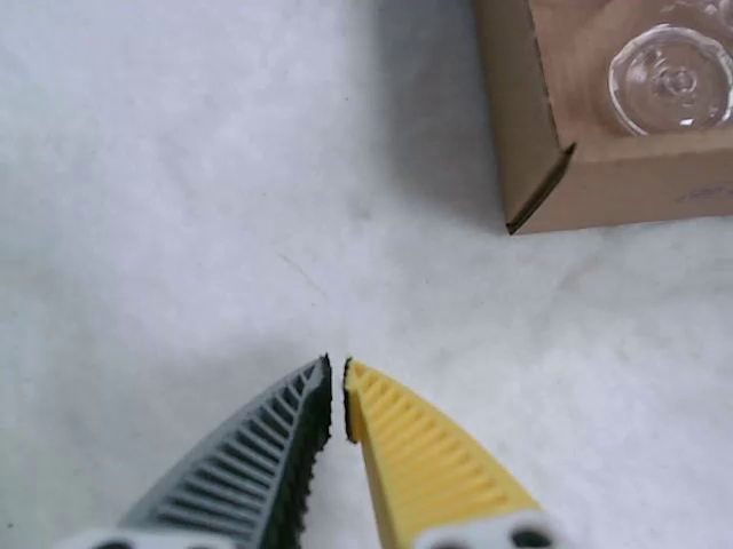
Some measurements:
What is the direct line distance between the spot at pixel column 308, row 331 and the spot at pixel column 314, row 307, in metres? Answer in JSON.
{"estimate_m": 0.009}
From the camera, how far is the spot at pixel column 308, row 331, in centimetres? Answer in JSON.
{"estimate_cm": 18.4}
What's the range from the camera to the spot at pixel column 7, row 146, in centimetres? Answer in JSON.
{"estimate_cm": 20.5}
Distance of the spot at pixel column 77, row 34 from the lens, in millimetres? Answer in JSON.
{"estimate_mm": 213}
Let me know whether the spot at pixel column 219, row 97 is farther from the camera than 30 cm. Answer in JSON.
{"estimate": false}
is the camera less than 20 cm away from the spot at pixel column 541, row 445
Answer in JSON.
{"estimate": true}
